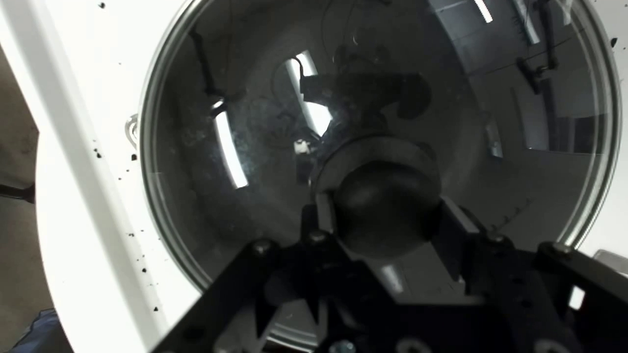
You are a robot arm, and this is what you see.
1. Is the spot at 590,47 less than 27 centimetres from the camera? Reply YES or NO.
YES
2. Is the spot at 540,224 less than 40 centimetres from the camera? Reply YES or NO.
YES
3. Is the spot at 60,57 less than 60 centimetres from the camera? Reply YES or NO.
YES
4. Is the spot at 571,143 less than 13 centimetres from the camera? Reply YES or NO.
NO
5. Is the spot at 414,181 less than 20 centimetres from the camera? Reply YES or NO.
YES
